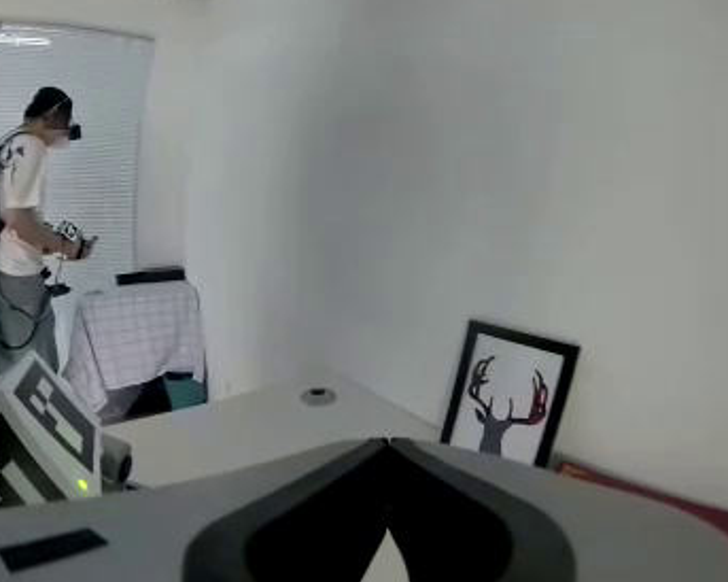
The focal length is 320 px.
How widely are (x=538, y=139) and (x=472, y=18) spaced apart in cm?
23.3

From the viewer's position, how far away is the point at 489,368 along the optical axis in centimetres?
40.1

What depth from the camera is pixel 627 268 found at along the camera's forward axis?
0.912ft

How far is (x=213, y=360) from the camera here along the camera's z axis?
1.520 metres

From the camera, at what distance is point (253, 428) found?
19.22 inches

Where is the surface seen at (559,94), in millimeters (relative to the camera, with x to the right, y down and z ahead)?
(231, -239, 308)

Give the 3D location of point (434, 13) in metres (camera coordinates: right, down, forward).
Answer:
(0.107, -0.462, 0.423)

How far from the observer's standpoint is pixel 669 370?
247 millimetres

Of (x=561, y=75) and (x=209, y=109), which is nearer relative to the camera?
(x=561, y=75)

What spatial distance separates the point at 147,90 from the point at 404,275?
91.82 inches

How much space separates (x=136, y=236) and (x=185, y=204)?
412mm

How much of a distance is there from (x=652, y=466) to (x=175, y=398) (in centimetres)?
191.1

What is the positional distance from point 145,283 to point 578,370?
6.946ft

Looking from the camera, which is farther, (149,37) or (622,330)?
(149,37)

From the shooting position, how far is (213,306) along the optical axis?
144.4 cm

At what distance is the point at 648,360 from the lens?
0.265 meters

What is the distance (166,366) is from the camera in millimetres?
1574

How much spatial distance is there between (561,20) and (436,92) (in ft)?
0.686

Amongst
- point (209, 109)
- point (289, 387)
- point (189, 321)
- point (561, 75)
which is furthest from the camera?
point (189, 321)

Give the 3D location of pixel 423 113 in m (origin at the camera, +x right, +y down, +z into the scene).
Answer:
(0.091, -0.284, 0.465)

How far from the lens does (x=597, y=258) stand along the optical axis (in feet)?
0.992

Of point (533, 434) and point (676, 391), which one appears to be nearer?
point (676, 391)

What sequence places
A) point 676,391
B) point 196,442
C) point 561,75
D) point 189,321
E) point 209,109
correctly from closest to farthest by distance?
point 676,391 → point 561,75 → point 196,442 → point 209,109 → point 189,321
